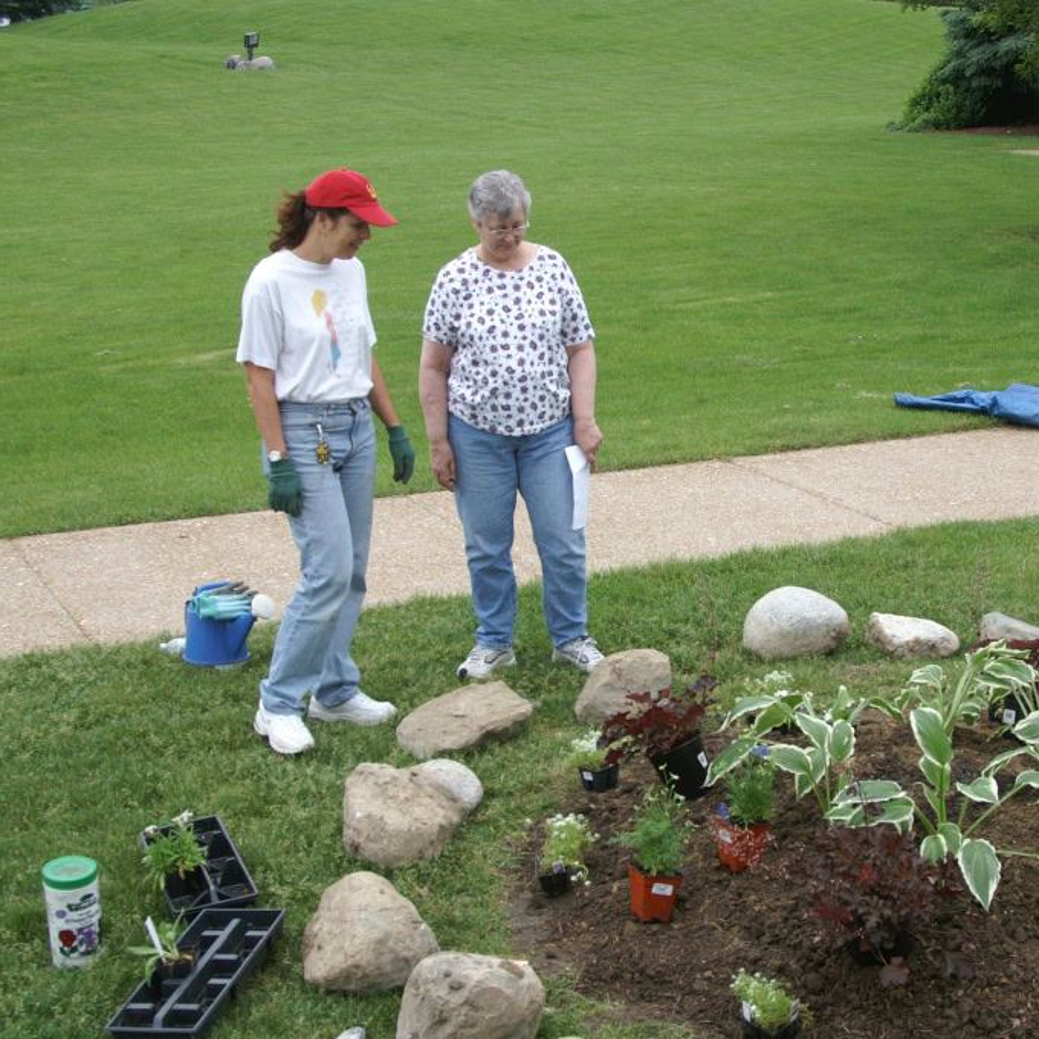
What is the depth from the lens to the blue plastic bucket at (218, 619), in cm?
569.5
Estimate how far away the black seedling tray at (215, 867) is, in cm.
405.9
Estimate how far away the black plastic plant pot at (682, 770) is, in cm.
452.3
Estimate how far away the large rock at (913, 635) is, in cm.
571.5
